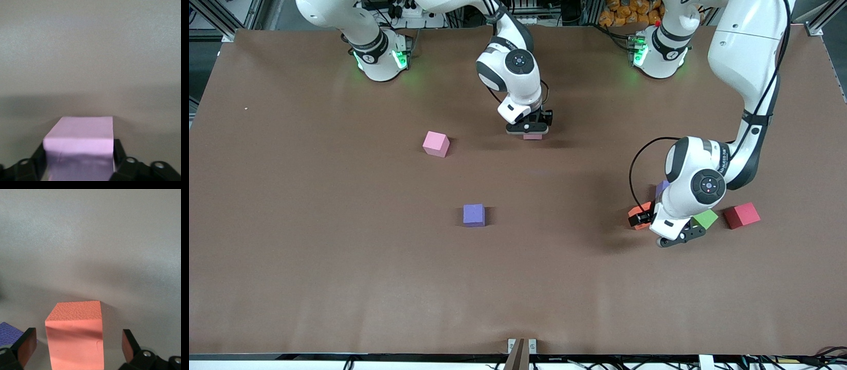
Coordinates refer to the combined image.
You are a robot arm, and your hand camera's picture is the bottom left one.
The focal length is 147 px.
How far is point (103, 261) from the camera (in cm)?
19.4
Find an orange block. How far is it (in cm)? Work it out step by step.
Pixel: (74, 338)
Opposite edges: (46, 337), (102, 335)
Apparent size = √((102 - 46)² + (337 - 335)²) = 56 px
True size ≈ 5.7 cm
Depth = focal length × true size / apparent size = 147 × 5.7 / 56 = 15.0 cm
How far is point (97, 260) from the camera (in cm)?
19.4
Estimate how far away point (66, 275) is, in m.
0.200
